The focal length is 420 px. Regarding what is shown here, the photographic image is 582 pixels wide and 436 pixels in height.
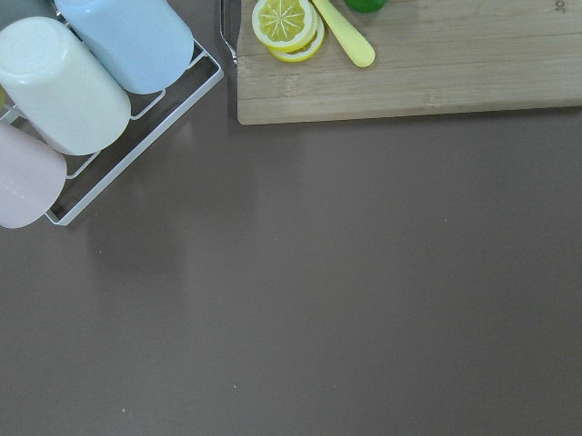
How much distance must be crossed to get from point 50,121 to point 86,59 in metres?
0.052

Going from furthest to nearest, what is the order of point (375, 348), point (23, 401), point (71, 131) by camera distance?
point (23, 401) → point (375, 348) → point (71, 131)

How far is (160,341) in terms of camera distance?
407mm

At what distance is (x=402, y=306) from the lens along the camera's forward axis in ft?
1.270

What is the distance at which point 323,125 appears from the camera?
41.6cm

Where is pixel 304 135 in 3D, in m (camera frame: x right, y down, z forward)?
(0.013, -0.084, 0.417)

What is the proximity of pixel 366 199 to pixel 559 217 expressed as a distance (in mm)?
174

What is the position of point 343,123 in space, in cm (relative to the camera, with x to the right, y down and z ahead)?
(5.1, -9.5, 41.4)

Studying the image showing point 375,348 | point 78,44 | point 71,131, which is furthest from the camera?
point 375,348

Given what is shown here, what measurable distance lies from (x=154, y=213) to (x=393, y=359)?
10.55 inches

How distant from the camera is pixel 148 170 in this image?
1.410 ft

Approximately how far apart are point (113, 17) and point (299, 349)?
307 mm

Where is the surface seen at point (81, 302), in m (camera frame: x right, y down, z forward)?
(-0.209, 0.082, 0.420)

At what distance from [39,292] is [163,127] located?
0.209m

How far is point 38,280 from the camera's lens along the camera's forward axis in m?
0.428

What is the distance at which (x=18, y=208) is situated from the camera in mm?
320

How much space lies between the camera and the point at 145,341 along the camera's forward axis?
16.09 inches

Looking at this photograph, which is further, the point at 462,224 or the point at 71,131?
the point at 462,224

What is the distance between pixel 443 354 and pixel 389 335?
4.9 cm

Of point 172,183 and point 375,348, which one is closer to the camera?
point 375,348

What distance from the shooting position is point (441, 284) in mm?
386

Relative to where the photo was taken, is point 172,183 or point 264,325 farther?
point 172,183

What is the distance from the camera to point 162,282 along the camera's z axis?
1.358ft
